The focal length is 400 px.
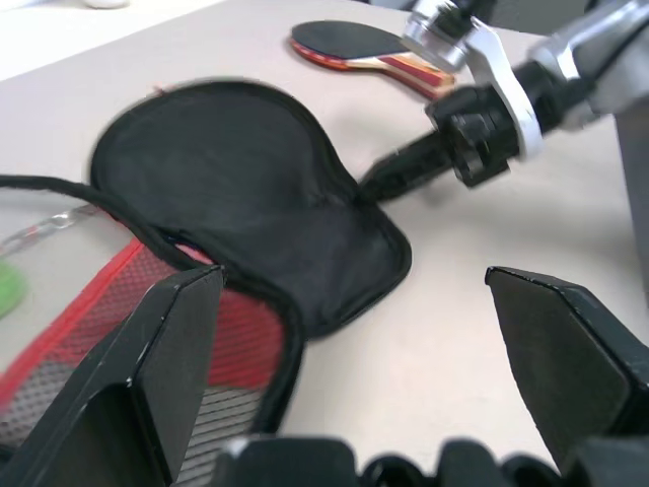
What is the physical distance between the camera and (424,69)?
42.8cm

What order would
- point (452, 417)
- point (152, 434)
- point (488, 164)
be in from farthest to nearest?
1. point (488, 164)
2. point (452, 417)
3. point (152, 434)

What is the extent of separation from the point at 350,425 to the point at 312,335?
0.050 metres

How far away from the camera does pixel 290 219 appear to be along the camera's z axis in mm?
274

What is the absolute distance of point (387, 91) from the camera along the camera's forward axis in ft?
1.406

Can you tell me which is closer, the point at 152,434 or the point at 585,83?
the point at 152,434

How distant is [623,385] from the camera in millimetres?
60

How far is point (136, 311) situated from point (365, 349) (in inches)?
6.05

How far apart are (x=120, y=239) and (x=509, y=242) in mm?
252

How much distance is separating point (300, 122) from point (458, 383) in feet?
0.792

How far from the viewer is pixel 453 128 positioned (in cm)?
23.5

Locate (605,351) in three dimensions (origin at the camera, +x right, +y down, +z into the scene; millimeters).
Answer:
(45, 17, 63)

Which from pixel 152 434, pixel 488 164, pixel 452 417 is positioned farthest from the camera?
pixel 488 164

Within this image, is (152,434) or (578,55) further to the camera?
(578,55)

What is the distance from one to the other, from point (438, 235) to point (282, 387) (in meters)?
0.147

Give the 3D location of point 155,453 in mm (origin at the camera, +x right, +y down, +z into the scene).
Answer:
(-27, 34, 65)

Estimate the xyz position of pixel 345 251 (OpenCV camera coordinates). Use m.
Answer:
(0.013, 0.003, 0.259)

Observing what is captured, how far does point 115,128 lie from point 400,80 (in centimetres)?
30.0

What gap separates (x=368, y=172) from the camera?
0.282 m

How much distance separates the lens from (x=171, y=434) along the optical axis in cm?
6.9

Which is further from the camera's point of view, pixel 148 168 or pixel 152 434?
pixel 148 168

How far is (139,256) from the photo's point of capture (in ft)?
0.758

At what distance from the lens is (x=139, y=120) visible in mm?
321
